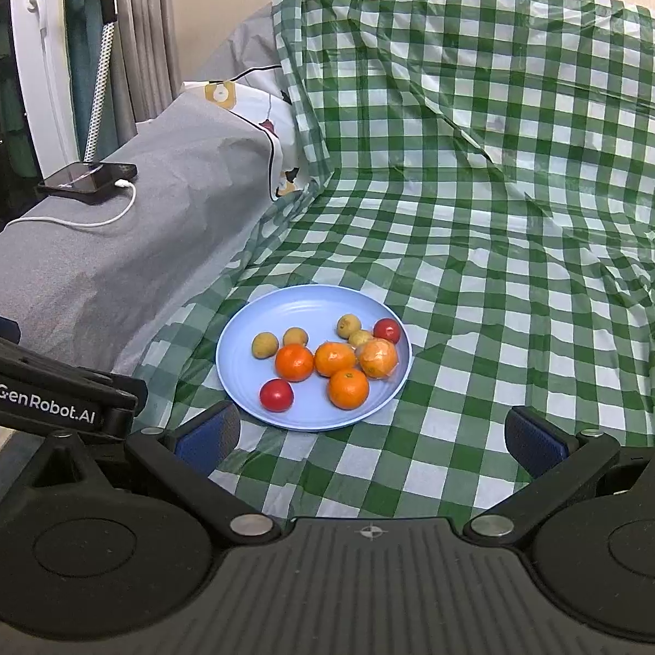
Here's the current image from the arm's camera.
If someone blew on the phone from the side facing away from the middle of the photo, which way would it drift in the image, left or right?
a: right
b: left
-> a
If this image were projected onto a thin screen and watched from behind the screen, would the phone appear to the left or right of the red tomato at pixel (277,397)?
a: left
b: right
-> b
